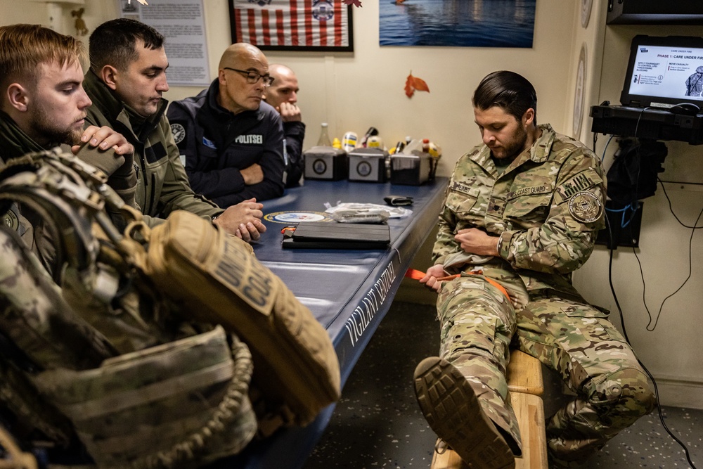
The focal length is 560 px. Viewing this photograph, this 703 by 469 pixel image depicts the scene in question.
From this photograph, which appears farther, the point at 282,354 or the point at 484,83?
the point at 484,83

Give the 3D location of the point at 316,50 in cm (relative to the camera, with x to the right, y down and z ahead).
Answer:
(-22, -116, 349)

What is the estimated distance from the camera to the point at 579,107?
2.57m

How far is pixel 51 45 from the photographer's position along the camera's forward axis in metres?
1.37

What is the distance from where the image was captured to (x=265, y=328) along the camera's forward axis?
33.1 inches

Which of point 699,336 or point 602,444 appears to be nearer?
point 602,444

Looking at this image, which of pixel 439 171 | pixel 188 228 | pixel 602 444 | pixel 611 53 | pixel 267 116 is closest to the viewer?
pixel 188 228

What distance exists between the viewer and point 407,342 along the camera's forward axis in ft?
9.87

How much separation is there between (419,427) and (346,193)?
4.03 ft

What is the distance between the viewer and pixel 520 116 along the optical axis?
2023 mm

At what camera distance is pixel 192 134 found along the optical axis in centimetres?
267

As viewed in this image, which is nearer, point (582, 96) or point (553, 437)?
point (553, 437)

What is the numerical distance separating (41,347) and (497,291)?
1.52 meters

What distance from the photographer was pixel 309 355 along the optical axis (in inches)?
34.1

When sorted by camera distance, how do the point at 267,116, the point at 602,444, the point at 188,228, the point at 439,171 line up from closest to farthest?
the point at 188,228
the point at 602,444
the point at 267,116
the point at 439,171

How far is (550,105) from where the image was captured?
126 inches

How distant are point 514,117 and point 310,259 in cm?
91

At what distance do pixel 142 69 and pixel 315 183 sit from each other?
1392 millimetres

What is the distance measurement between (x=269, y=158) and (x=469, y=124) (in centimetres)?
131

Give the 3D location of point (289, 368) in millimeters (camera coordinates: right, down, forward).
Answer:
(-99, 216, 895)

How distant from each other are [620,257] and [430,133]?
145cm

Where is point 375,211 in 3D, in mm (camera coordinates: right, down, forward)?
(92, -91, 2172)

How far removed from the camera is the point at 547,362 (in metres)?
1.87
